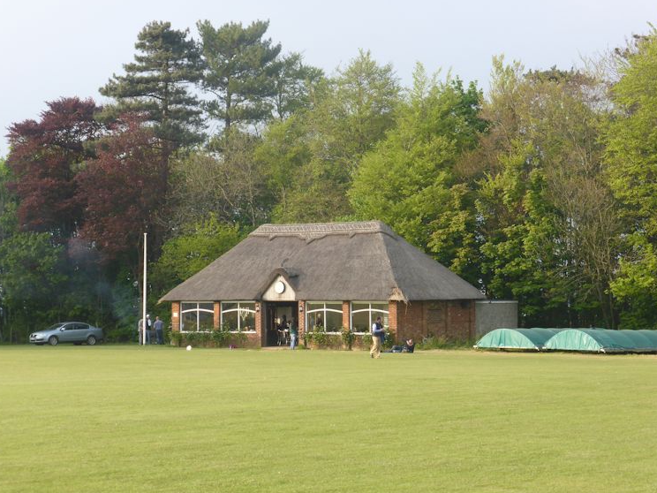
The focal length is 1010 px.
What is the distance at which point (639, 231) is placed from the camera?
5312 centimetres

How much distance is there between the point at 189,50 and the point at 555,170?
35.0 metres

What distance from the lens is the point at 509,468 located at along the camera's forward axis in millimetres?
13426

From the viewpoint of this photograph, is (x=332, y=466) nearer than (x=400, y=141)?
Yes

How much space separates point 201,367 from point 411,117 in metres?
31.9

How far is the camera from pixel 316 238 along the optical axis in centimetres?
5704

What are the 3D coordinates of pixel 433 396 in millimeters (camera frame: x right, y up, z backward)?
(2328, -3331, -22449)

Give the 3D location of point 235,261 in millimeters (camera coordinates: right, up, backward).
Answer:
(-5265, -873, -57084)

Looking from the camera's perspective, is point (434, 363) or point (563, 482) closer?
point (563, 482)

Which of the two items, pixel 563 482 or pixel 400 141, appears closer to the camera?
pixel 563 482

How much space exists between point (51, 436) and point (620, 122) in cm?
4125

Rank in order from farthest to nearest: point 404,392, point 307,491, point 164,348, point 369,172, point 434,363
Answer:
1. point 369,172
2. point 164,348
3. point 434,363
4. point 404,392
5. point 307,491

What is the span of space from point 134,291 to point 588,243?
30.8 meters

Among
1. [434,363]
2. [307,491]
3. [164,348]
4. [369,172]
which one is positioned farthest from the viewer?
[369,172]

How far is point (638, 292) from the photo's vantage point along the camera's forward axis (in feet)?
169

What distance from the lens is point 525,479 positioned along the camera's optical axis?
41.9 feet

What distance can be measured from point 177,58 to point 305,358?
1737 inches

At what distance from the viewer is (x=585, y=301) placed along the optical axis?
57021mm

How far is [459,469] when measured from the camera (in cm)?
1340

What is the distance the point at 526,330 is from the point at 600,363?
30.7 ft

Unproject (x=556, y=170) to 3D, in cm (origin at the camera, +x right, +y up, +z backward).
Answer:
(1286, 430, -5686)

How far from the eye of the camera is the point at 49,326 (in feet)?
224

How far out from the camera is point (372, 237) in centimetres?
5480
